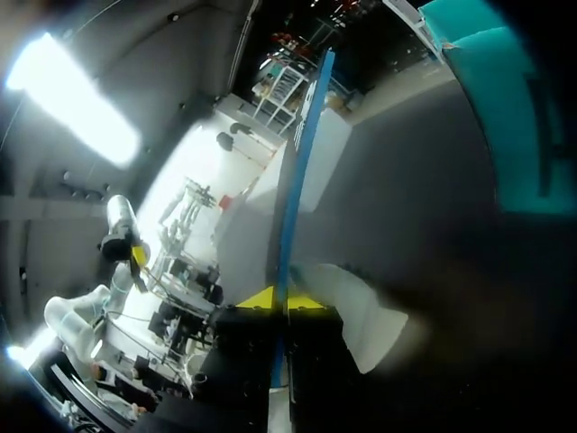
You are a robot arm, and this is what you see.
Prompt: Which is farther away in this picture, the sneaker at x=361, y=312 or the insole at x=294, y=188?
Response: sneaker

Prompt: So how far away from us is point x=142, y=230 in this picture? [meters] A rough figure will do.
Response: 3.6

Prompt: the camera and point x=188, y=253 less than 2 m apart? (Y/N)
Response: N

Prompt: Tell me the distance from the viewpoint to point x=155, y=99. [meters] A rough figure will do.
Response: 2.8

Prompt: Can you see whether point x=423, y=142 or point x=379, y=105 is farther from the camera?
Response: point x=379, y=105

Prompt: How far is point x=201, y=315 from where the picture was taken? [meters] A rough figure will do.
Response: 1.8

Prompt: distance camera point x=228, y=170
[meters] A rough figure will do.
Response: 4.5

